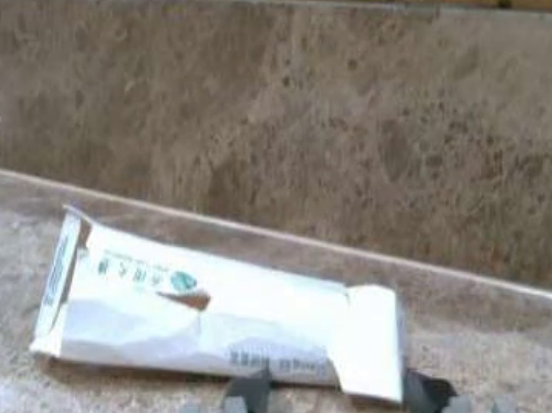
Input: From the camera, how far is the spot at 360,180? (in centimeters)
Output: 32.8 centimetres
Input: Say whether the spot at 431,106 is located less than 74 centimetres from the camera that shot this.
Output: yes
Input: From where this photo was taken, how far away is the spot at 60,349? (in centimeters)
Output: 23.2 centimetres
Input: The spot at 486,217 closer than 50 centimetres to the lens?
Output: yes
